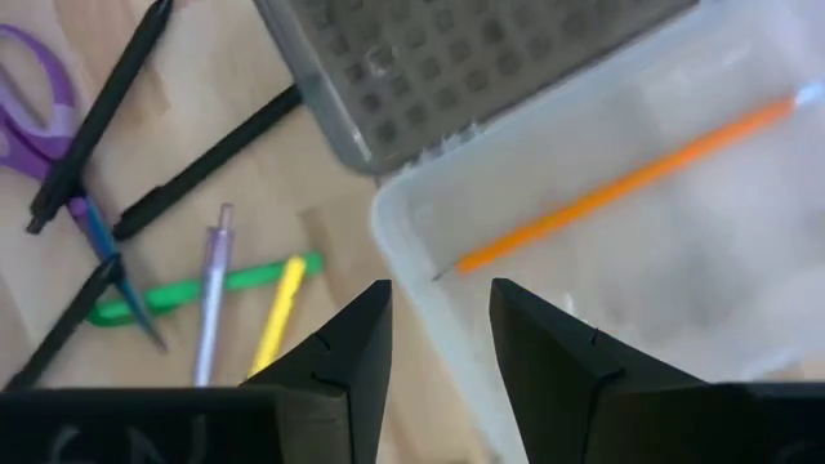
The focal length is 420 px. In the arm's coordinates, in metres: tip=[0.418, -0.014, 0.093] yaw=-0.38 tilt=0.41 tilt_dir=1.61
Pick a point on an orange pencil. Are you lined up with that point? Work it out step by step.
Orange pencil: pixel (766, 116)
Going straight down, the gripper lands at: (467, 272)
Offset right in the image: about 0.136 m
Offset up in the image: about 0.073 m
Image right, in the arm's axes = (cos(yaw), sin(yaw)) = (cos(-0.38), sin(-0.38)) = (0.929, -0.371)
Image up, in the arm's axes = (-sin(yaw), cos(yaw)) = (0.371, 0.929)
Move = offset right * image right + offset up * image up = 0.136 * (0.929, -0.371) + 0.073 * (0.371, 0.929) = (0.153, 0.017) m
Target = tip + move = (0.418, -0.014) + (0.153, 0.017) = (0.571, 0.003) m
Distance to move = sqrt(0.153^2 + 0.017^2) = 0.154 m
Lined up (within 0.02 m)? 0.154 >= 0.02, so no
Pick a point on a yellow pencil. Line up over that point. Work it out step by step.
Yellow pencil: pixel (297, 264)
Going straight down, the gripper lands at: (467, 272)
Offset right in the image: about -0.086 m
Offset up in the image: about 0.003 m
Image right, in the arm's axes = (cos(yaw), sin(yaw)) = (cos(-0.38), sin(-0.38)) = (0.929, -0.371)
Image up, in the arm's axes = (-sin(yaw), cos(yaw)) = (0.371, 0.929)
Move = offset right * image right + offset up * image up = -0.086 * (0.929, -0.371) + 0.003 * (0.371, 0.929) = (-0.079, 0.035) m
Target = tip + move = (0.418, -0.014) + (-0.079, 0.035) = (0.339, 0.021) m
Distance to move = sqrt((-0.079)^2 + 0.035^2) = 0.086 m
Already lined up (within 0.02 m)? 0.086 >= 0.02, so no
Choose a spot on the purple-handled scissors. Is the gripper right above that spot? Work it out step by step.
Purple-handled scissors: pixel (32, 143)
Going straight down, the gripper lands at: (467, 272)
Offset right in the image: about -0.240 m
Offset up in the image: about 0.070 m
Image right, in the arm's axes = (cos(yaw), sin(yaw)) = (cos(-0.38), sin(-0.38)) = (0.929, -0.371)
Image up, in the arm's axes = (-sin(yaw), cos(yaw)) = (0.371, 0.929)
Move = offset right * image right + offset up * image up = -0.240 * (0.929, -0.371) + 0.070 * (0.371, 0.929) = (-0.197, 0.154) m
Target = tip + move = (0.418, -0.014) + (-0.197, 0.154) = (0.221, 0.140) m
Distance to move = sqrt((-0.197)^2 + 0.154^2) = 0.250 m
Lined up (within 0.02 m)? 0.250 >= 0.02, so no
